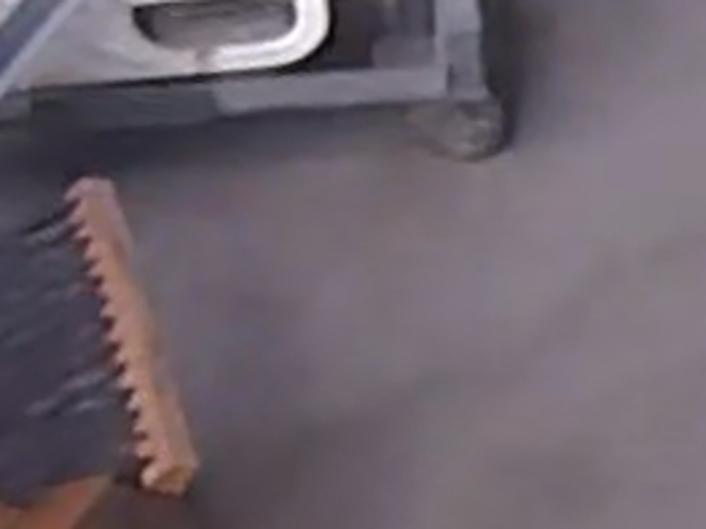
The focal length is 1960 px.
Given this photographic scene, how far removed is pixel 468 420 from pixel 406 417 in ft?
0.20

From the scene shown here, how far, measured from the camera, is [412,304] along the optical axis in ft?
6.62

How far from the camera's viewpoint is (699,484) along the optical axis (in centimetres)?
178.3

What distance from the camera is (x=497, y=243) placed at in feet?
6.80

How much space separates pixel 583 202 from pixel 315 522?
496 millimetres

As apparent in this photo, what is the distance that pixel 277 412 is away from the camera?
6.228 feet

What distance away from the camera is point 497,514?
5.952 feet

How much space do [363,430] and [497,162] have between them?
417mm

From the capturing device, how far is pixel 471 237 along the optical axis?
6.840 feet

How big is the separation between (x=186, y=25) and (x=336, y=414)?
18.14 inches

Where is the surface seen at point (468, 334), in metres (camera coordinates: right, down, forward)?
(0.116, 0.070, 1.972)

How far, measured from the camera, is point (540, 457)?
1.84 metres

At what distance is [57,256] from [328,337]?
353 millimetres

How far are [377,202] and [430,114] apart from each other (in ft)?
0.58

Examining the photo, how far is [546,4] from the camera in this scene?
2249 millimetres

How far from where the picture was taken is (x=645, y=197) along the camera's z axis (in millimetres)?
2076

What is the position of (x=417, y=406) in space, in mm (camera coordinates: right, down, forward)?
(63, 138, 1909)

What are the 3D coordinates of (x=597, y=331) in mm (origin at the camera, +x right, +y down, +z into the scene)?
(245, 68, 1954)
